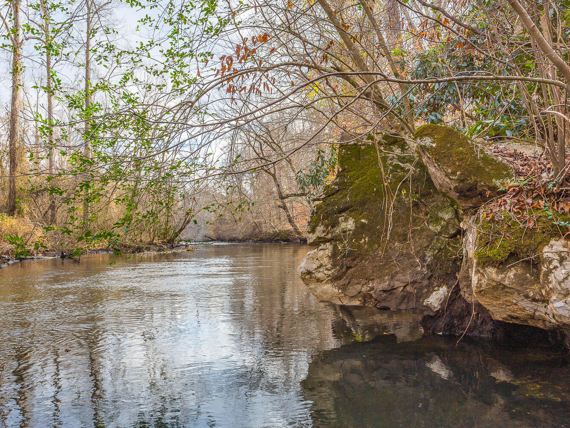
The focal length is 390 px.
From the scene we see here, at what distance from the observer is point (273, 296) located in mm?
8465

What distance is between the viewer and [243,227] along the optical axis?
33.5 m

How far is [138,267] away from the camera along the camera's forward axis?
554 inches

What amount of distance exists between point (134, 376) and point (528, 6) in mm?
5831

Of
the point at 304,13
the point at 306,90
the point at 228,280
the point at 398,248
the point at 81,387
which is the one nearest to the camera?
the point at 81,387

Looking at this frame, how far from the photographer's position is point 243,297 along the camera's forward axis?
27.4 ft

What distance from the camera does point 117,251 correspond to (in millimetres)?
4906

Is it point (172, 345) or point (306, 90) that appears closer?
point (172, 345)

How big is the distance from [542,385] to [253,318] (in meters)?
4.12

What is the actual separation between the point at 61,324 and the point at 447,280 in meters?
6.10

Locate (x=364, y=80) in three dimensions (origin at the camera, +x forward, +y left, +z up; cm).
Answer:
(616, -124, 208)

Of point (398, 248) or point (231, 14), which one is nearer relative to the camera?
point (231, 14)

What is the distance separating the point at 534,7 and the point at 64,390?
637 centimetres

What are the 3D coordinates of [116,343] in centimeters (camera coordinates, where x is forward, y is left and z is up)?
(530, 230, -176)

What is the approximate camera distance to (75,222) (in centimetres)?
1977

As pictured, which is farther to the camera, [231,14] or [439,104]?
[439,104]

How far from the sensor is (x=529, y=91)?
5519mm

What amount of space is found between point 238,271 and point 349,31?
7.85m

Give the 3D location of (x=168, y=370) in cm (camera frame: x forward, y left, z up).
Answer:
(436, 131, -175)

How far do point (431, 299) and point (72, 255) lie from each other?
5.00 meters

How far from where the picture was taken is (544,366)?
4.24m

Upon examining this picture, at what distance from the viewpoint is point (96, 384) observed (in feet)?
13.1

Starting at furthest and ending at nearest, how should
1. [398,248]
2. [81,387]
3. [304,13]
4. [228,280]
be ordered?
[228,280], [398,248], [304,13], [81,387]
